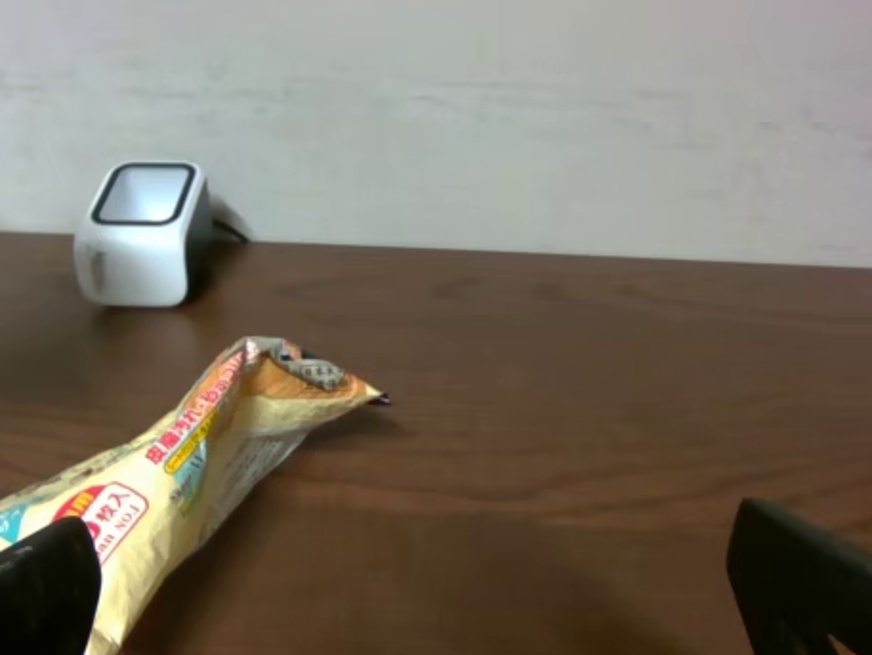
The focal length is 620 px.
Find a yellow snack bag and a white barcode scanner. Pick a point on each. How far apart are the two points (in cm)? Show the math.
Yellow snack bag: pixel (153, 493), depth ≈ 23.4 cm
White barcode scanner: pixel (145, 230), depth ≈ 47.4 cm
Difference across the image ≈ 17.6 cm
Depth difference = 47.4 − 23.4 = 24.0 cm
Distance = √(difference across the image² + depth difference²) = √(17.6² + 24.0²) = 29.8 cm
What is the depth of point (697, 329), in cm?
48.6
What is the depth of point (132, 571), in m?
0.218
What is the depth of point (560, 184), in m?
0.571
